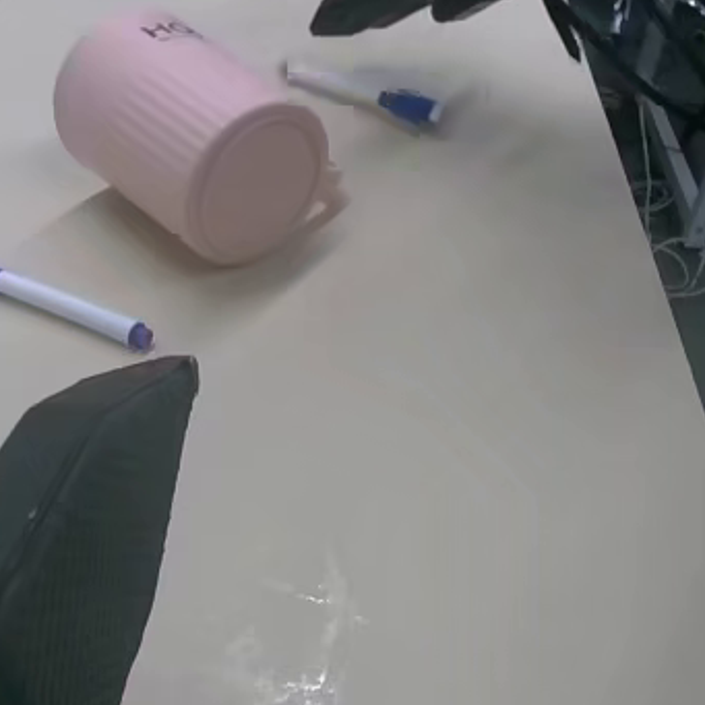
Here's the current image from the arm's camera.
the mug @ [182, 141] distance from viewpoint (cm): 29.9
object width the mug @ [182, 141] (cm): 7.1
